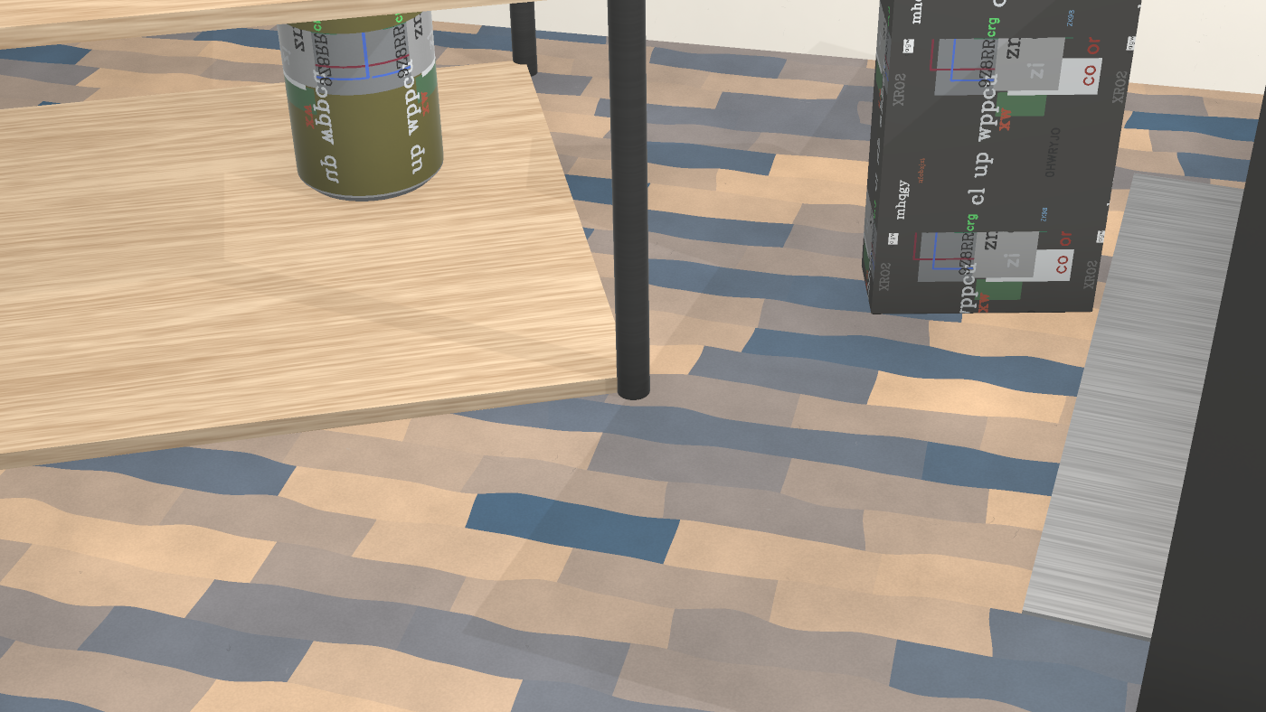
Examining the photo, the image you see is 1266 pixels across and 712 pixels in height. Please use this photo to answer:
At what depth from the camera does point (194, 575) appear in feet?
1.880

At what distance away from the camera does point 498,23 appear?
120.9 cm

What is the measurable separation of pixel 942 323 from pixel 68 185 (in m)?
0.394

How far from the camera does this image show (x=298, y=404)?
0.640 meters

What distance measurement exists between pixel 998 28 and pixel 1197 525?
229 millimetres

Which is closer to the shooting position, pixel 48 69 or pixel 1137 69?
pixel 48 69

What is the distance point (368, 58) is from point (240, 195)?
0.096 metres

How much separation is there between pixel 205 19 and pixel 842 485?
26.4cm

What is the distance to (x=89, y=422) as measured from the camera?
633mm

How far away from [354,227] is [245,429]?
143mm

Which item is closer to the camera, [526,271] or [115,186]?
[526,271]

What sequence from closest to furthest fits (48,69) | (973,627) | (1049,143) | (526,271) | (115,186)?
(973,627)
(1049,143)
(526,271)
(115,186)
(48,69)

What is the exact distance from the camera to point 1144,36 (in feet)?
3.615

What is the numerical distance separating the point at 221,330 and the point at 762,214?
9.45 inches

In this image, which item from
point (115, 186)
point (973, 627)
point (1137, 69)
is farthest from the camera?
point (1137, 69)

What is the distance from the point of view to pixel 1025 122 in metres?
0.648

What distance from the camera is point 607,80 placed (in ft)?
2.891

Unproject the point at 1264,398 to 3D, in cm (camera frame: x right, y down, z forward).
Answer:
(16.0, 1.1, 44.1)

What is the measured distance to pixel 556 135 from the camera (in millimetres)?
832

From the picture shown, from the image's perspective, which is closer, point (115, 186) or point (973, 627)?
point (973, 627)

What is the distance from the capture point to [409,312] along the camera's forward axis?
0.691m

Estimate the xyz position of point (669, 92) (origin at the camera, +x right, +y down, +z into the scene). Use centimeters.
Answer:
(1.8, -13.2, 86.9)

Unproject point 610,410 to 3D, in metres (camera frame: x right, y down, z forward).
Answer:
(-0.008, 0.020, 0.646)
